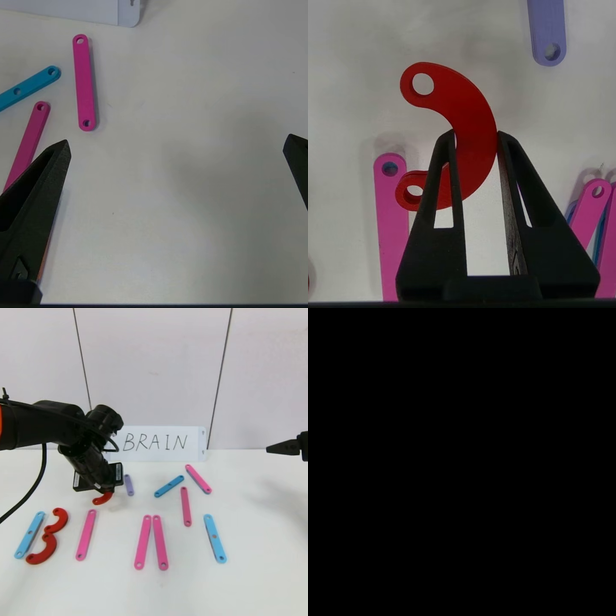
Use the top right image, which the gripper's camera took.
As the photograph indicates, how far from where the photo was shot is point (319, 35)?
14.6 cm

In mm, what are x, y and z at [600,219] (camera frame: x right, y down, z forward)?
(106, 50, 212)

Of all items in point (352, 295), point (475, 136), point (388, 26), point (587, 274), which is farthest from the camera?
point (352, 295)

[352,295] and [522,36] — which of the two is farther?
[352,295]

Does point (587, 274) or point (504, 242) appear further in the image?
point (504, 242)

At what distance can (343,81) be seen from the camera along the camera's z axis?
6.12 inches

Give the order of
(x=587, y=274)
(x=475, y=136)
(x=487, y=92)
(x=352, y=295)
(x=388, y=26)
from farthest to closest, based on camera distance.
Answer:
1. (x=352, y=295)
2. (x=487, y=92)
3. (x=388, y=26)
4. (x=475, y=136)
5. (x=587, y=274)

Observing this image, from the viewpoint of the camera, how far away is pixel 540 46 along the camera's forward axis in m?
0.158

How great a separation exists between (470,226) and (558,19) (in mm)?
145

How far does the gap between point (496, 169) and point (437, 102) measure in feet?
0.274

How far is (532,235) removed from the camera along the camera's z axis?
0.252ft

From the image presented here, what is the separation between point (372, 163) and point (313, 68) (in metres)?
0.064

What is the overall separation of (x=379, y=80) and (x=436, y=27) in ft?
0.146

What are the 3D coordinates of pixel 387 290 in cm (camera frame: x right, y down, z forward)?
(-5.5, 10.1, 20.4)

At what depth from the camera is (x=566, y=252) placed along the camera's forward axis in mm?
72

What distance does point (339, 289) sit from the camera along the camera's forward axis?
205 millimetres

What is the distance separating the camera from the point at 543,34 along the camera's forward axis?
0.156m

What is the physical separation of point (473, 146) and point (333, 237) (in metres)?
0.127

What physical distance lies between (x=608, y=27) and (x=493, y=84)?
0.078m

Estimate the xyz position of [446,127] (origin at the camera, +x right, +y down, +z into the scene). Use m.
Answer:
(-0.010, -0.017, 0.173)

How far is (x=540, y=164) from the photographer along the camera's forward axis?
0.193m

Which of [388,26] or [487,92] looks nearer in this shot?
[388,26]

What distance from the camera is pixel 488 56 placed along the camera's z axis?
162 mm
